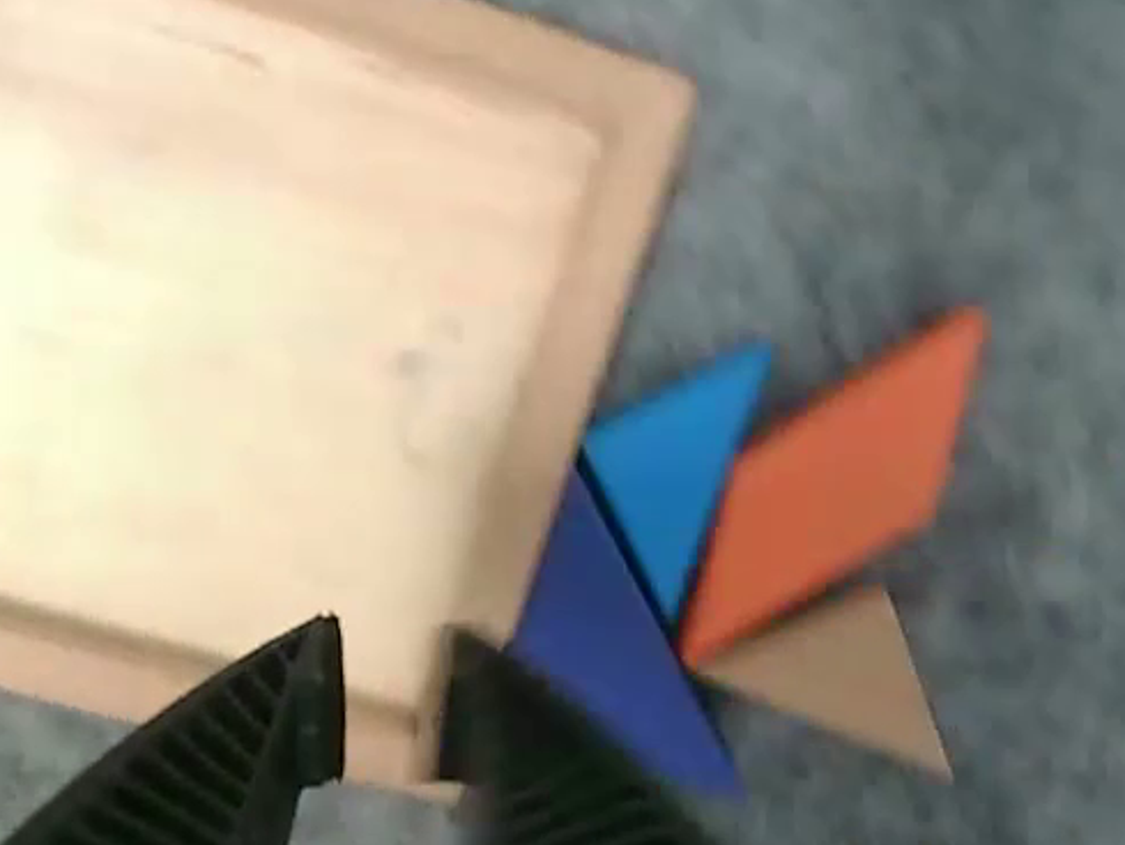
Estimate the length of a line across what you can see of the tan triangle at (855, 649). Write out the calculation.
True size ≈ 2.5 cm
Edges: (824, 726), (880, 590)
Size in pixels = √((880 - 824)² + (726 - 590)²) = 147 px
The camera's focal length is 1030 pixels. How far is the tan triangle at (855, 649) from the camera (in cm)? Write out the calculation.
Distance = focal length · true size / size in pixels = 1030 · 2.5 / 147 = 17.5 cm
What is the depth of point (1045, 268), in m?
0.178
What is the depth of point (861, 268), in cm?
17.5
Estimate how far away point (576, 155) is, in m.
0.169
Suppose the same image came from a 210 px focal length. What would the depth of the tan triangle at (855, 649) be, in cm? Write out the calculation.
Distance = focal length · true size / size in pixels = 210 · 2.5 / 147 = 3.6 cm
